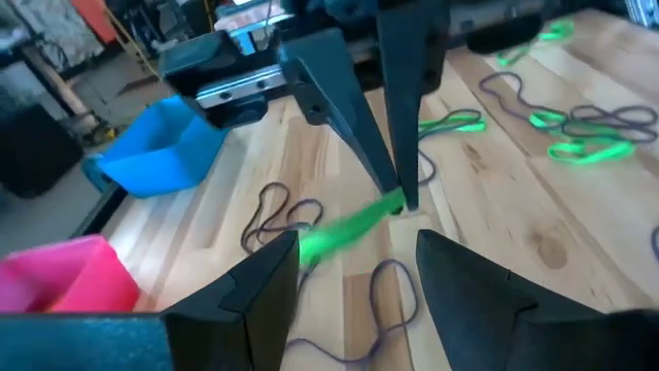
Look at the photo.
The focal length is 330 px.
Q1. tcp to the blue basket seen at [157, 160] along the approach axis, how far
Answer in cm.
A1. about 29.8 cm

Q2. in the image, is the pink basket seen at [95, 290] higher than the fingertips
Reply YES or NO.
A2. NO

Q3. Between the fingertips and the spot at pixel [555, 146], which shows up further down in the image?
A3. the fingertips

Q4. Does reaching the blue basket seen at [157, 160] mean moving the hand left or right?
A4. left

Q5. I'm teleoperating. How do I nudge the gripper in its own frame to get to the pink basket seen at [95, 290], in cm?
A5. left 20.4 cm; down 11.5 cm; forward 12.8 cm

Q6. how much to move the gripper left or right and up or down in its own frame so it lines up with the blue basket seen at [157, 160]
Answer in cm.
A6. left 22.6 cm; down 5.1 cm

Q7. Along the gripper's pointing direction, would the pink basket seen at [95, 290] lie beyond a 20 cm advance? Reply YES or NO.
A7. NO

